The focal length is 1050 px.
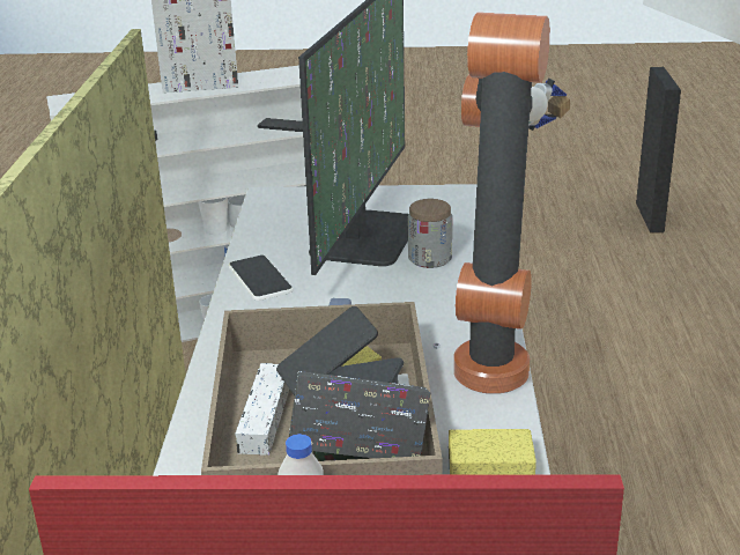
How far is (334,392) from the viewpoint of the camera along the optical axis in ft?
4.39

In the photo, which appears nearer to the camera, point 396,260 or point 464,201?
point 396,260

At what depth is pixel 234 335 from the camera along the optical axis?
1.67 metres

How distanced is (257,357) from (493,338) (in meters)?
0.38

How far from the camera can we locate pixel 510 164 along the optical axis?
1438mm

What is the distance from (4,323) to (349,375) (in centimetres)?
47.0

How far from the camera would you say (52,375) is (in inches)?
62.41

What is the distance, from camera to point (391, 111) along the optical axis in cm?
210.9

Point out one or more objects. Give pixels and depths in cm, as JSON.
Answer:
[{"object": "phone", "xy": [328, 347], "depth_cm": 151.2}, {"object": "sponge", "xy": [491, 452], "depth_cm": 138.7}, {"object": "box", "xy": [360, 415], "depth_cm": 134.4}]

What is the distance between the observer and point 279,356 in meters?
1.66

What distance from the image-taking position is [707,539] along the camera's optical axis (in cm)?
236.6

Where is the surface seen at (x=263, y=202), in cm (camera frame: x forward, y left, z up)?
(219.9, 22.4, 15.6)

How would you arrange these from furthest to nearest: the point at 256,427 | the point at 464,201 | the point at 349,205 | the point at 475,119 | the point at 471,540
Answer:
the point at 464,201
the point at 349,205
the point at 475,119
the point at 256,427
the point at 471,540

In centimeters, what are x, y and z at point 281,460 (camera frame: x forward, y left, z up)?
(142.8, 12.0, -25.0)

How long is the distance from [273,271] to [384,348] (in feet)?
1.09

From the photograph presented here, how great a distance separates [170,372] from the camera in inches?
93.15

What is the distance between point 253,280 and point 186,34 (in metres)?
1.19

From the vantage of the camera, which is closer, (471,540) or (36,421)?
(471,540)
